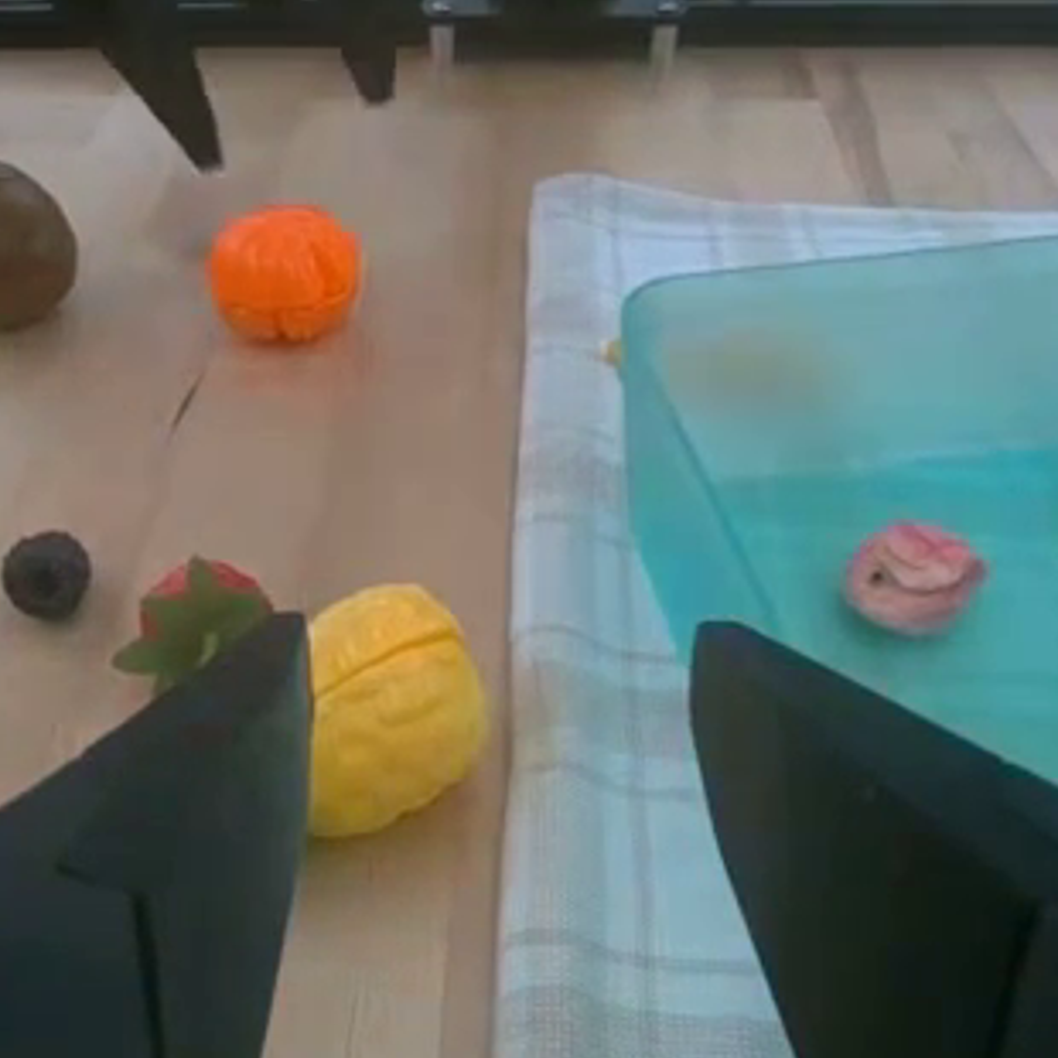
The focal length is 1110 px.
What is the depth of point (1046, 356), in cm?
31.3
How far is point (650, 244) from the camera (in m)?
0.406
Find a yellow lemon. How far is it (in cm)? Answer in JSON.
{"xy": [401, 694], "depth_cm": 23.2}
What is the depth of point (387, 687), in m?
0.232
